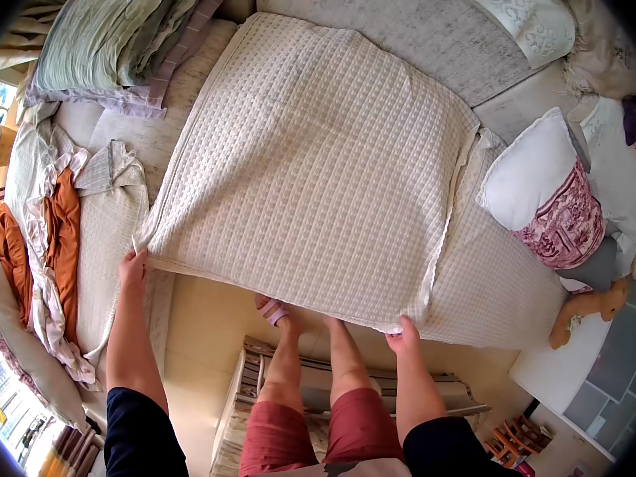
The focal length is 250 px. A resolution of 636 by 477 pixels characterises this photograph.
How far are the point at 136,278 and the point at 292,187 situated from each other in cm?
38.1

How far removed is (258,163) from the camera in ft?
1.560

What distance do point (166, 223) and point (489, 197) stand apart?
86.1cm

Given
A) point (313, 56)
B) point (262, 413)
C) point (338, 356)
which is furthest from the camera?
point (338, 356)

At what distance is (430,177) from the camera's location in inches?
21.75

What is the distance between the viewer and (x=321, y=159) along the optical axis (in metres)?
0.523

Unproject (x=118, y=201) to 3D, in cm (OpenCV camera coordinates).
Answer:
(-48.8, -9.1, 44.6)

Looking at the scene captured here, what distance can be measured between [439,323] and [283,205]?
0.587 m

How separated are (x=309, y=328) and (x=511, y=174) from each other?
994mm

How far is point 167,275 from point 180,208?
421 mm

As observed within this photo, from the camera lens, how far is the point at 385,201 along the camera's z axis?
0.566 m

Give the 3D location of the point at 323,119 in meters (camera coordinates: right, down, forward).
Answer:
(0.011, -0.255, 0.481)

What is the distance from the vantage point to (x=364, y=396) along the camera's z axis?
52.9 cm

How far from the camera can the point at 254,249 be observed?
0.519 m

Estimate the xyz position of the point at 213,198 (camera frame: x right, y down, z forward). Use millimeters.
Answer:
(-214, -83, 470)

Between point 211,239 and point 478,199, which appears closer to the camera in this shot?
point 211,239

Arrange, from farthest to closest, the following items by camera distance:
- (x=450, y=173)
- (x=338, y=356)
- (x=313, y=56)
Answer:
(x=338, y=356)
(x=450, y=173)
(x=313, y=56)

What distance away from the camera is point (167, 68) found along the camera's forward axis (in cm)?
38.1

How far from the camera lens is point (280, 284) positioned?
1.811 ft

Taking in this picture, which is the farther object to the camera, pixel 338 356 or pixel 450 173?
pixel 338 356

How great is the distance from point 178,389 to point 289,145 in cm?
135.1

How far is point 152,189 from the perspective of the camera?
48.3 centimetres

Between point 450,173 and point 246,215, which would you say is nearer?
point 246,215
